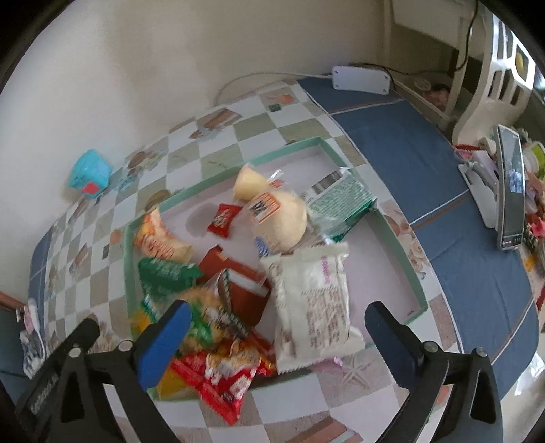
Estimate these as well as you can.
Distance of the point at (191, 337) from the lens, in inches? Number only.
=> 5.9
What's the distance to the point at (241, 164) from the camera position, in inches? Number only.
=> 9.6
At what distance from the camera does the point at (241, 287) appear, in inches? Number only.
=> 7.1
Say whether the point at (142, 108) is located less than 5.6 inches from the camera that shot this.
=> No.
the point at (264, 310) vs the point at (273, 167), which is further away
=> point at (273, 167)
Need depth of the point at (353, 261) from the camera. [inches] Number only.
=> 7.8
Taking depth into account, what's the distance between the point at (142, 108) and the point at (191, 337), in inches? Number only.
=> 17.5
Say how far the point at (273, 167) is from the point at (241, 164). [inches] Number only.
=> 1.6
